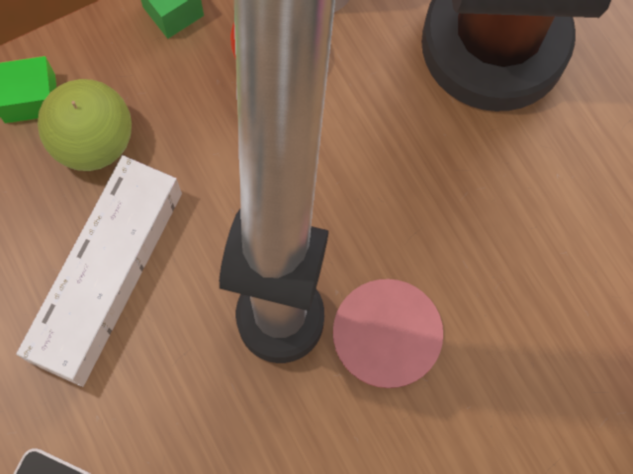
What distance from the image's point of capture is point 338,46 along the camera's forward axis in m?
0.880

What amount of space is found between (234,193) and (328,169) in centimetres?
8.3

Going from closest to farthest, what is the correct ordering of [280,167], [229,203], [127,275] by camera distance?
[280,167]
[127,275]
[229,203]

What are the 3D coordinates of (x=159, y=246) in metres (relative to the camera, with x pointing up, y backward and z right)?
(-0.008, -0.824, -0.130)

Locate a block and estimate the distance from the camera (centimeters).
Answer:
[25, 88], 82.7 centimeters

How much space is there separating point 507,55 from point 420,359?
0.854 ft

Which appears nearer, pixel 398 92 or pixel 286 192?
pixel 286 192

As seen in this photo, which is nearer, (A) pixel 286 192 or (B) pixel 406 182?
(A) pixel 286 192

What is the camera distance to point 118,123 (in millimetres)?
797

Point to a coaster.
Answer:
(388, 333)

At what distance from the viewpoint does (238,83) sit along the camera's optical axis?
44.0 centimetres

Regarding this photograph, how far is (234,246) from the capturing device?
602 mm

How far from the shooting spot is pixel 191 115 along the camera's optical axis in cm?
85.9

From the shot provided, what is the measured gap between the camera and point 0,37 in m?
1.005

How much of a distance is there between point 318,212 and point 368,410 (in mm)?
170

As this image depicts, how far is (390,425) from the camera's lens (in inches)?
30.87

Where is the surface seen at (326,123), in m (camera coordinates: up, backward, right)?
(0.098, -0.858, 0.009)

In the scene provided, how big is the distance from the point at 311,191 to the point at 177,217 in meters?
0.327

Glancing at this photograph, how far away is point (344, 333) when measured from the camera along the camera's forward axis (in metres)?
0.801
